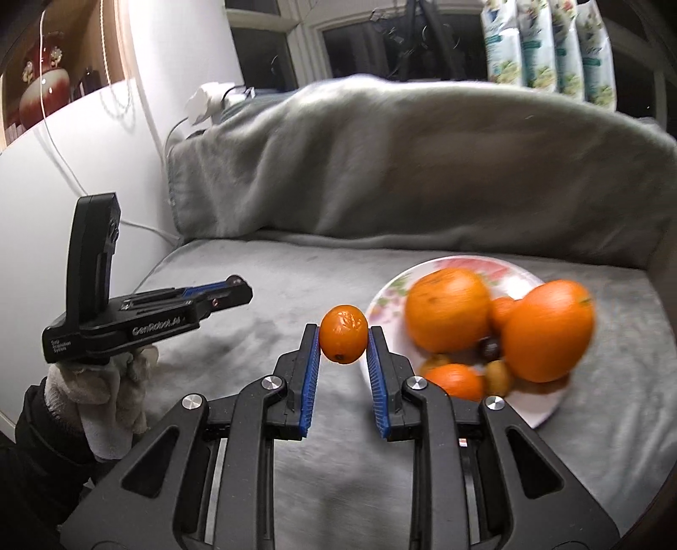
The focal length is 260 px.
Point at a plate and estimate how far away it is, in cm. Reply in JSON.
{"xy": [506, 279], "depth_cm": 21.2}
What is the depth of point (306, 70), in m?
0.814
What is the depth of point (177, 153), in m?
0.375
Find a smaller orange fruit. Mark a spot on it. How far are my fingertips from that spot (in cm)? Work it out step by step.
Where the fingertips would meet: pixel (342, 339), depth ≈ 12.9 cm
Smaller orange fruit: pixel (344, 335), depth ≈ 11.1 cm
Ahead = object depth - fingertip depth = 11.1 - 12.9 = -1.8 cm
Right of the fingertips ≈ 0.1 cm
Down from the fingertips ≈ -0.7 cm
Distance = √(ahead² + right² + down²) = √((-1.8)² + 0.1² + (-0.7)²) = 1.9 cm
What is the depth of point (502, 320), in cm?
16.1
